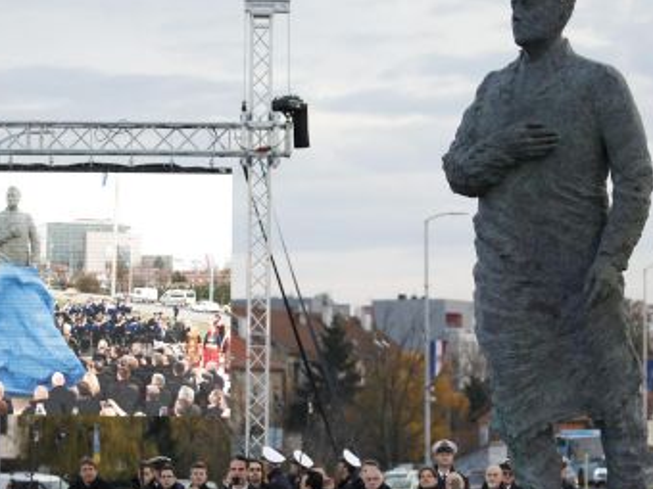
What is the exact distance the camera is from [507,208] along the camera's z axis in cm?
1086

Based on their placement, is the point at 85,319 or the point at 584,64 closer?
the point at 584,64

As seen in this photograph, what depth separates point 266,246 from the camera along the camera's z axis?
1175 inches

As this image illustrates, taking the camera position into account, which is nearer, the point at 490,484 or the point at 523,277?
the point at 523,277

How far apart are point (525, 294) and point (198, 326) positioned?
78.8ft

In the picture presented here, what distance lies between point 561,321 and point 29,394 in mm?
23463

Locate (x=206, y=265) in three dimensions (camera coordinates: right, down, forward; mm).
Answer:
(-1901, 335, 34611)

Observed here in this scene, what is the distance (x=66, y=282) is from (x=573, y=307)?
79.1 feet

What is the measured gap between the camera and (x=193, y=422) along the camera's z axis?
5606 cm

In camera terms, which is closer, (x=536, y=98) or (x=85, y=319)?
(x=536, y=98)

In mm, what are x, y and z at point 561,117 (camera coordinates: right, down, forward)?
(1158, -624, 10751)

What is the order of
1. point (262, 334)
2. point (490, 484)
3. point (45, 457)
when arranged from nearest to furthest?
1. point (490, 484)
2. point (262, 334)
3. point (45, 457)

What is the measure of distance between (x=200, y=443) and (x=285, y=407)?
16287 mm

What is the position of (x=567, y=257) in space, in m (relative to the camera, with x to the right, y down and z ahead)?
(1.20, 0.07, 10.83)

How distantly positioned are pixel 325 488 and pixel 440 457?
135 centimetres

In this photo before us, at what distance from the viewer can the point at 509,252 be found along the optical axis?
428 inches

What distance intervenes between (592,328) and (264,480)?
9670 millimetres

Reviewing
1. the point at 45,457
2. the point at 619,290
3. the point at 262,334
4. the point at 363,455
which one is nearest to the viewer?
the point at 619,290

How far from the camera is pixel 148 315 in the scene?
34.7 meters

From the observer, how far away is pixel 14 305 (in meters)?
34.0

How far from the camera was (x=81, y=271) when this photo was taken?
113 feet

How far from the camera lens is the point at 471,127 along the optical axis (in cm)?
1114

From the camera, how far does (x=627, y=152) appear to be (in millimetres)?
10699
